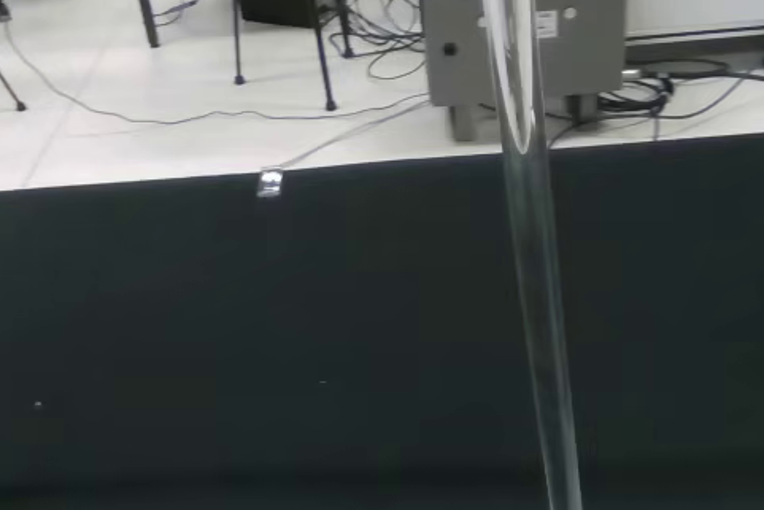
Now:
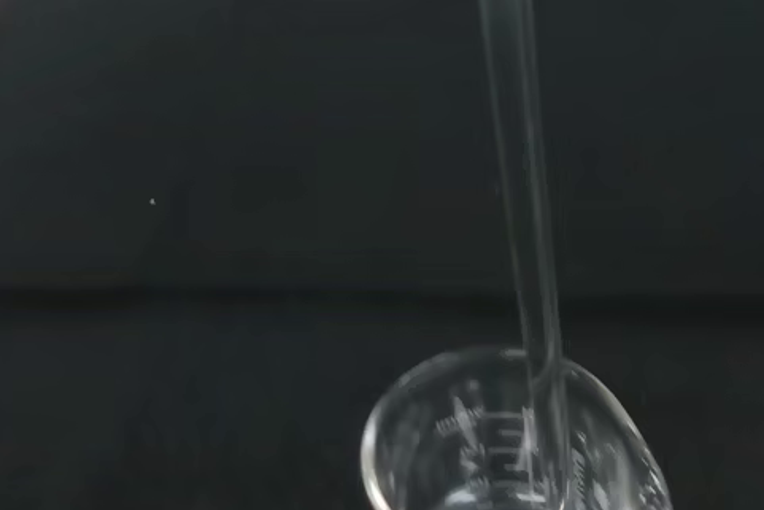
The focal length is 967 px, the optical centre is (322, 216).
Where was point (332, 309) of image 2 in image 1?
[193, 491]
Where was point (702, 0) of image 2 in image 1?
[475, 224]
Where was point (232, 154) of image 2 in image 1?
[106, 360]
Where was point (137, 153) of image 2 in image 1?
[22, 361]
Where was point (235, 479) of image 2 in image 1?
out of view
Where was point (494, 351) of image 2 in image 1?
out of view
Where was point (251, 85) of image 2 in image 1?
[120, 297]
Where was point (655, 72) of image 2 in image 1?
[440, 283]
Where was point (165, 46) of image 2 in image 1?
[43, 263]
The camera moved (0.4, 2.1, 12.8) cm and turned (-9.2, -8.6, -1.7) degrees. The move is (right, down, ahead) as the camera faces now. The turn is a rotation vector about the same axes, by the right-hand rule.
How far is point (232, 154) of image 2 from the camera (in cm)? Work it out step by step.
In image 1: (106, 360)
Lens distortion: small
With the camera's turn undone = (106, 360) rotated by (9.2, 8.6, 1.7) degrees = (254, 198)
Parallax in y = 198 - 154 = 44 px
Pixels from centre = 198 - 216 = -18 px
Depth = (focal length * move down - pixels from centre * move ahead) / parallax = (967 * 2.1 - (-18) * 12.8) / 44 = (2030.7 - (-230.4)) / 44 = 2261.1 / 44 = 51.4 cm
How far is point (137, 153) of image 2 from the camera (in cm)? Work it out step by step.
In image 1: (22, 361)
Lens distortion: small
With the camera's turn undone = (22, 361) rotated by (9.2, 8.6, 1.7) degrees = (176, 196)
Parallax in y = 196 - 153 = 43 px
Pixels from centre = 196 - 216 = -20 px
Depth = (focal length * move down - pixels from centre * move ahead) / parallax = (967 * 2.1 - (-20) * 12.8) / 43 = (2030.7 - (-256)) / 43 = 2286.7 / 43 = 53.2 cm
